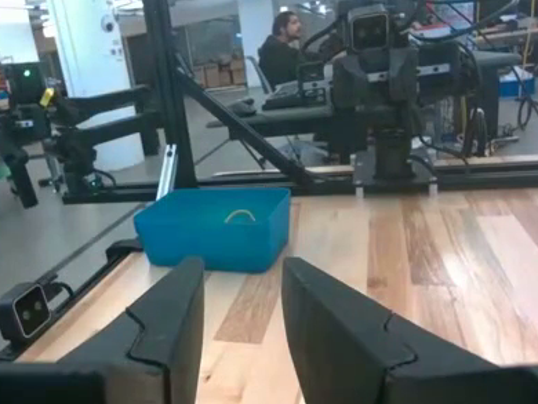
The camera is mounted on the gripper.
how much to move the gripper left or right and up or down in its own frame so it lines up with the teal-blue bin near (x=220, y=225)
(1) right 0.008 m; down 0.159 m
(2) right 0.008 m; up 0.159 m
(1) right 0.008 m; down 0.159 m

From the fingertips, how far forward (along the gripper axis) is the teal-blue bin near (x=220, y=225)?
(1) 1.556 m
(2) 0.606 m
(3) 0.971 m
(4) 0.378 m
(4) 0.378 m

